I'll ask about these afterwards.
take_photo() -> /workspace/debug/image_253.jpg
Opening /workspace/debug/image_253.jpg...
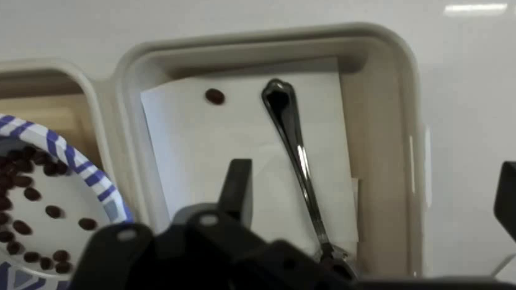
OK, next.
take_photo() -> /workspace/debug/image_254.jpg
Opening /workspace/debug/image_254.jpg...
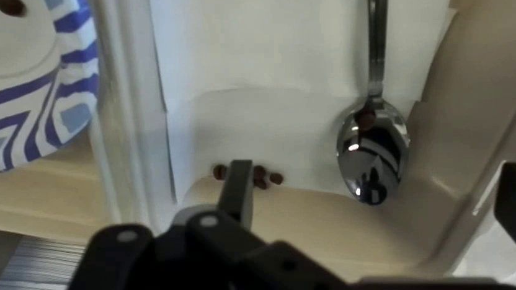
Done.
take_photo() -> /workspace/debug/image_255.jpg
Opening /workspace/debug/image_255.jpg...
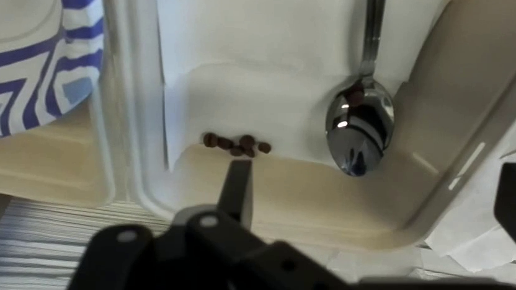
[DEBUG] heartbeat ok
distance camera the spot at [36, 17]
0.198 metres
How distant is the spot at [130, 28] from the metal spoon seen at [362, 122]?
0.118 metres
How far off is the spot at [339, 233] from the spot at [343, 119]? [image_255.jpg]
0.072 metres
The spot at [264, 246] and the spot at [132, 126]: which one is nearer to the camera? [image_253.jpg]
the spot at [264, 246]
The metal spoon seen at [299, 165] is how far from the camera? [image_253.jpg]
0.287 metres
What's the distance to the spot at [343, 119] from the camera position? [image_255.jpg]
0.225 metres
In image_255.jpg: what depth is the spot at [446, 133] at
0.212 metres
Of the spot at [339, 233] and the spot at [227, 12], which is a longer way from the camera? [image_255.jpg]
the spot at [339, 233]
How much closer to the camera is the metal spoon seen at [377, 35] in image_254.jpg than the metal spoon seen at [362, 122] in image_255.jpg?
0.039 metres
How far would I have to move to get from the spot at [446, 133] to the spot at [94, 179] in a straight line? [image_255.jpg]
0.184 metres
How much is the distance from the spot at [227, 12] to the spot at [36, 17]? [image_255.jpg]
0.081 metres
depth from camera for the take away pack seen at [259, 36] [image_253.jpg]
0.225 metres
